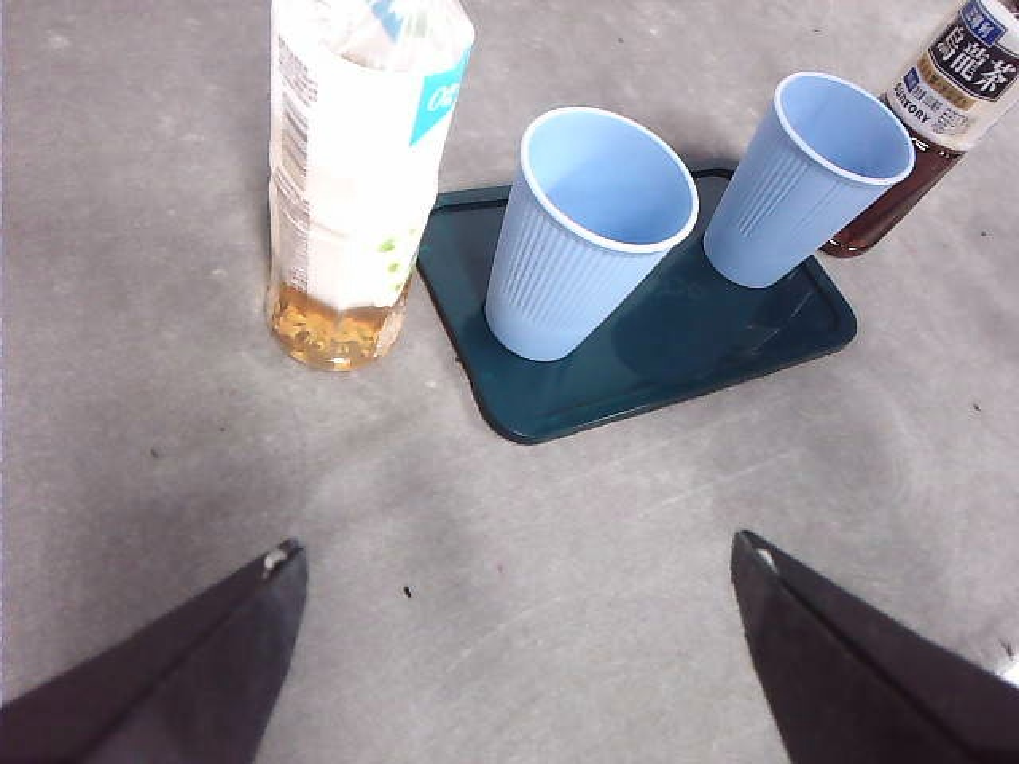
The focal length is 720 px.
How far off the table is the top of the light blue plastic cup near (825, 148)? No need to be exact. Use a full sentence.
Measured up from the table, the highest point of the light blue plastic cup near (825, 148) is at 111 mm.

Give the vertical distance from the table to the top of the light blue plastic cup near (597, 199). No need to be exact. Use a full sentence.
The top of the light blue plastic cup near (597, 199) is 112 mm above the table.

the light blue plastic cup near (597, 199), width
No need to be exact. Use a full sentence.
The breadth of the light blue plastic cup near (597, 199) is about 73 mm.

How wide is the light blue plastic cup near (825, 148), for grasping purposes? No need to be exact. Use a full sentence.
In reality, the light blue plastic cup near (825, 148) is 69 mm wide.

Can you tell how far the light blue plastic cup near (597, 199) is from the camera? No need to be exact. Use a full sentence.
The light blue plastic cup near (597, 199) lies at roughly 364 mm from the camera.

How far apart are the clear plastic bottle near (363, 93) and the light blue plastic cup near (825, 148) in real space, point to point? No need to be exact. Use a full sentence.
Measured in 3D, the distance from the clear plastic bottle near (363, 93) to the light blue plastic cup near (825, 148) is 321 mm.

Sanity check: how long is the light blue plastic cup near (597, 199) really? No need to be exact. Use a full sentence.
The maximum extent of the light blue plastic cup near (597, 199) is roughly 118 mm.

